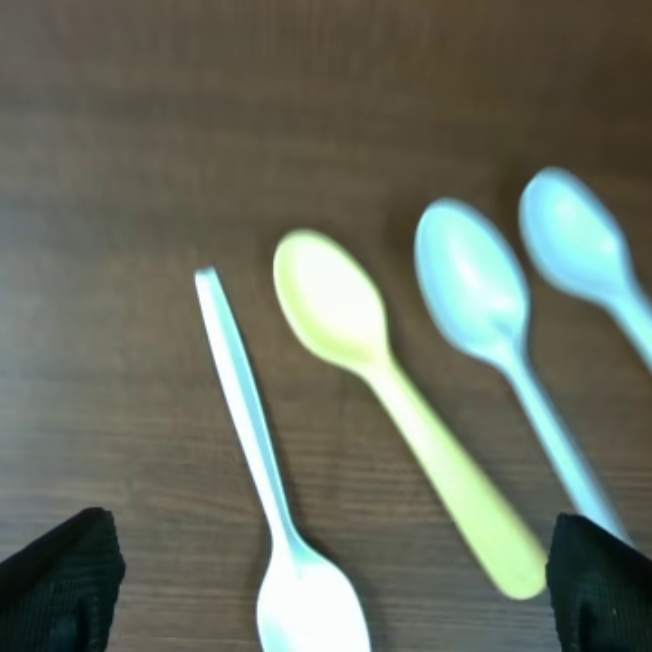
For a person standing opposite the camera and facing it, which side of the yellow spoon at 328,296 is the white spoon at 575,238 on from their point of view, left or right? Left
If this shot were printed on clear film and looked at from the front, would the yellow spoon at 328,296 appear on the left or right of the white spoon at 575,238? Left
